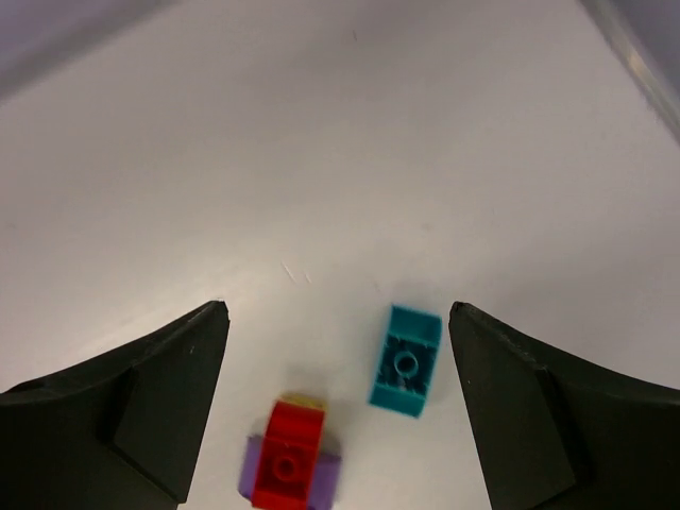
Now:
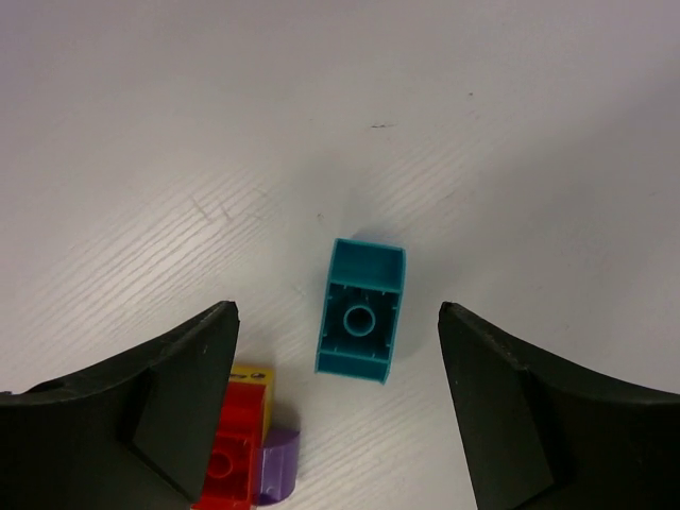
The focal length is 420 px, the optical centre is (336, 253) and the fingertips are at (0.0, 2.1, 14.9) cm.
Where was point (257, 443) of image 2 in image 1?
[314, 458]
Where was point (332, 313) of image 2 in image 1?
[386, 358]
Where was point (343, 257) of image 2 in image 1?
[398, 316]
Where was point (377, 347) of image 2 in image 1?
[416, 387]
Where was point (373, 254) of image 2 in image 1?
[419, 317]
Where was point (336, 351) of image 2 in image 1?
[387, 385]
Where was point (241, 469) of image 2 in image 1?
[303, 475]
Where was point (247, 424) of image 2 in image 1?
[312, 438]
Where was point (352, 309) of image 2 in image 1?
[403, 356]
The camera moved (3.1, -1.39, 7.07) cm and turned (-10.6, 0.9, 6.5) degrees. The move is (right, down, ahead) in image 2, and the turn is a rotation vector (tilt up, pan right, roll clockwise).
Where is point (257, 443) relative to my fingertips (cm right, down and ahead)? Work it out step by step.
Same point in image 1: (314, 458)
Lens distortion: small
Without the rotation = (314, 458) rotated by (10.6, -0.9, -6.5) degrees = (327, 370)
Disparity in y = 370 - 443 = -73 px
Pixels from centre = 370 - 253 = 117 px
Depth = (focal length * move down - pixels from centre * move ahead) / disparity = (420 * (-1.39) - 117 * 7.07) / (-73) = (-583.8 - 827.19) / (-73) = -1410.99 / (-73) = 19.3 cm
Right of the camera = (x - centre x) * depth / focal length = (257 - 336) * 19.3 / 420 = -3.6 cm
Down from the camera = (y - centre y) * depth / focal length = (443 - 253) * 19.3 / 420 = 8.7 cm
From the fingertips = (right, down, depth) - fingertips = (-3.6, 8.7, 19.3) - (0.0, 2.1, 14.9) = (-3.6, 6.6, 4.4) cm
Between the fingers? no
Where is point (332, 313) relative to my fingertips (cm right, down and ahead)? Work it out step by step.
Same point in image 1: (386, 358)
Lens distortion: small
Without the rotation = (386, 358) rotated by (10.6, -0.9, -6.5) degrees = (385, 273)
Disparity in x = 385 - 332 = 53 px
Pixels from centre = 385 - 336 = 49 px
Depth = (focal length * move right - pixels from centre * move ahead) / disparity = (420 * 3.1 - 49 * 7.07) / 53 = (1302 - 346.43) / 53 = 955.57 / 53 = 18.0 cm
Right of the camera = (x - centre x) * depth / focal length = (332 - 336) * 18.0 / 420 = -0.2 cm
Down from the camera = (y - centre y) * depth / focal length = (313 - 253) * 18.0 / 420 = 2.6 cm
From the fingertips = (right, down, depth) - fingertips = (-0.2, 2.6, 18.0) - (0.0, 2.1, 14.9) = (-0.2, 0.5, 3.1) cm
Between the fingers? no
